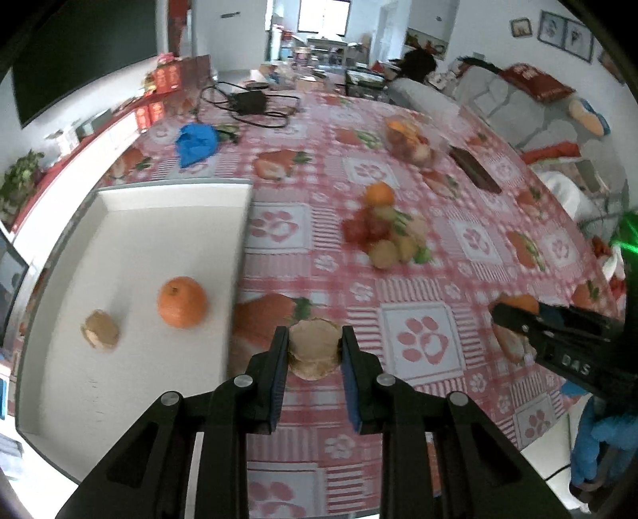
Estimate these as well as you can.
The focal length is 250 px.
Hit the white tray located at (132, 223) sideways toward the nearest side edge of the frame. Which way is that, left or right?
Answer:
left
To tow the white tray located at (132, 223) toward the nearer side edge of the picture, do you pull it left?
Answer:
yes
